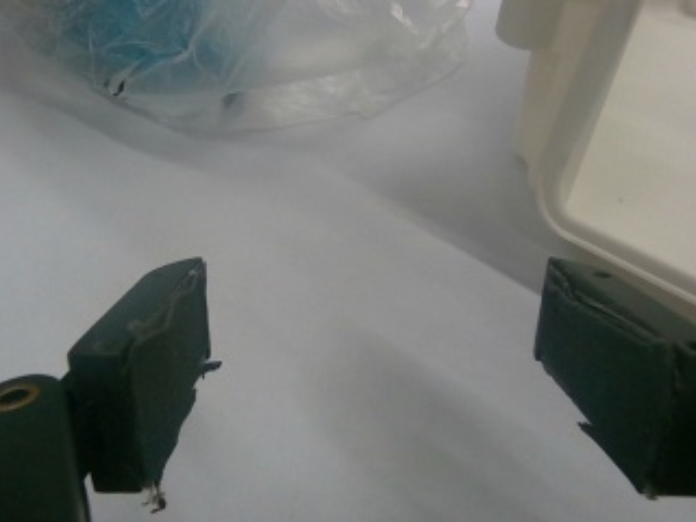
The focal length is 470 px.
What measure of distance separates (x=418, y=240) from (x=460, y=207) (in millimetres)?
22

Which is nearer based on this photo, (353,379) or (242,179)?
(353,379)

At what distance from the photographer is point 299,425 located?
12.8 centimetres

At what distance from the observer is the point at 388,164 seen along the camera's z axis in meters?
0.188

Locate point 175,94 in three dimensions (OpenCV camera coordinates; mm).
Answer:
(-71, -68, 191)

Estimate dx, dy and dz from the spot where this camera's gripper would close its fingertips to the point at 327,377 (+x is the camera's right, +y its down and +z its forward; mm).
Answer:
(-11, 27, 23)

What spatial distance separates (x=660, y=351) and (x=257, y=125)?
17.2 centimetres

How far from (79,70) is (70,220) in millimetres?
74

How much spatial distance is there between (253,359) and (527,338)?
0.268 feet

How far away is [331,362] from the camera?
0.455ft

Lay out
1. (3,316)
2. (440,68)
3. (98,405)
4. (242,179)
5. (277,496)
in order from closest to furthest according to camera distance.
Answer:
1. (98,405)
2. (277,496)
3. (3,316)
4. (242,179)
5. (440,68)

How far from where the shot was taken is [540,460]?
122 mm

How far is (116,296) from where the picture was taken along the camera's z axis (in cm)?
15.2

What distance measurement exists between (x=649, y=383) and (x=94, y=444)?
3.14 inches

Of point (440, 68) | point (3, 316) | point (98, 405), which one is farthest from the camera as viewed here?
point (440, 68)

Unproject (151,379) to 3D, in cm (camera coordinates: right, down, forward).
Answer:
(-2.9, 1.8, 6.9)

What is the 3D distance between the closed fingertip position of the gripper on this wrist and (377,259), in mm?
48

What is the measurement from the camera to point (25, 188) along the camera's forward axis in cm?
18.1

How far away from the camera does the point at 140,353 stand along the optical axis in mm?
66

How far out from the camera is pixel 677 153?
18.5 centimetres

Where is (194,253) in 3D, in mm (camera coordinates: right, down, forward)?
(-53, -3, 163)

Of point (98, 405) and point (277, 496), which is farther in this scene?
point (277, 496)

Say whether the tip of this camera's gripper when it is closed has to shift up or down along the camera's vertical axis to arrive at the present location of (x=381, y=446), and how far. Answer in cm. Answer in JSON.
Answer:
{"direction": "down", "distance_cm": 4.3}

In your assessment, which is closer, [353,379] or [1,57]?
[353,379]

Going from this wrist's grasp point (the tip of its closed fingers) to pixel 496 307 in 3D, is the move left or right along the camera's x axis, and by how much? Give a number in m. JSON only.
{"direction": "right", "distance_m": 0.041}

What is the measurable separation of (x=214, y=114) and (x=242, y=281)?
0.086m

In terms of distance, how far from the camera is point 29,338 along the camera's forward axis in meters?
0.144
